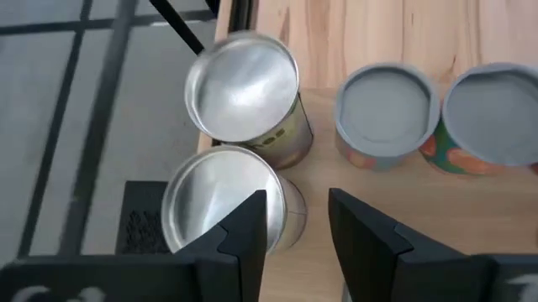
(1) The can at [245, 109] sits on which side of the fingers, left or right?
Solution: For the can at [245, 109], it's left.
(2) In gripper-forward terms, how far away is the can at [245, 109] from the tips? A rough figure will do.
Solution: It's 2 in.
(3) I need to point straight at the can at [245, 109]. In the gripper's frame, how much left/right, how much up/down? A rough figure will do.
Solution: Move the gripper 1 in left and 1 in up.
